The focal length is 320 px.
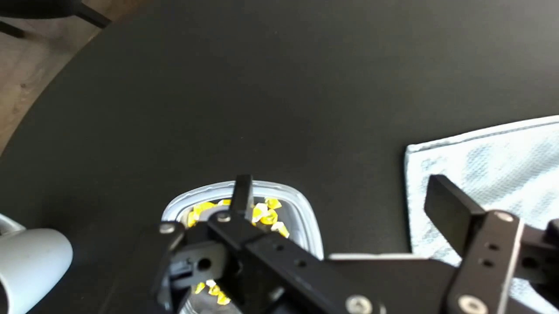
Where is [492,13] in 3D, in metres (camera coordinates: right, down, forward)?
(0.243, -0.167, 0.370)

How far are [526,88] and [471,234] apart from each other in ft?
1.152

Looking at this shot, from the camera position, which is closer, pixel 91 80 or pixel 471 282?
pixel 471 282

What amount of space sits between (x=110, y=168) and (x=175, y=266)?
34.0 centimetres

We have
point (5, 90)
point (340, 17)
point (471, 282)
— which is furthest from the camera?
point (5, 90)

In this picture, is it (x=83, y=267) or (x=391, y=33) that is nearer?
(x=391, y=33)

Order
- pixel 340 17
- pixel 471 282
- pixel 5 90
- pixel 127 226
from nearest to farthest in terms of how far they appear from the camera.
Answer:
pixel 471 282, pixel 340 17, pixel 127 226, pixel 5 90

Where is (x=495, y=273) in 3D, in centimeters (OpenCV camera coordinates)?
(5.3, 2.9, 8.0)

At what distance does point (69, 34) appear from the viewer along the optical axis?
111.1 cm

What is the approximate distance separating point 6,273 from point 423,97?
0.466 metres

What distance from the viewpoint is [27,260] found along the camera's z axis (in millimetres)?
325

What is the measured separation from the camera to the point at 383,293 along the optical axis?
3.21 inches

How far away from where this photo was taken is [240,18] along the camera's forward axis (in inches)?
14.68

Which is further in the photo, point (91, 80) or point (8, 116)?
point (8, 116)

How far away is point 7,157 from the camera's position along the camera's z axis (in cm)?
39.4

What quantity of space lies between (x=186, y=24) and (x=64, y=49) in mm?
1008

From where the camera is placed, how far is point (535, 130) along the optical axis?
379 millimetres

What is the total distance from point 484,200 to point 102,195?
46.5 cm

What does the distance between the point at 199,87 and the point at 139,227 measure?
0.189 metres

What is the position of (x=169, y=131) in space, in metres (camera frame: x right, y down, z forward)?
(-0.135, -0.032, 0.386)

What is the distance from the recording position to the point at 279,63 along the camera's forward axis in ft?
1.236

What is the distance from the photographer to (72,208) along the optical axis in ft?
1.303

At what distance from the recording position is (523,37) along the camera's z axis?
0.372 metres
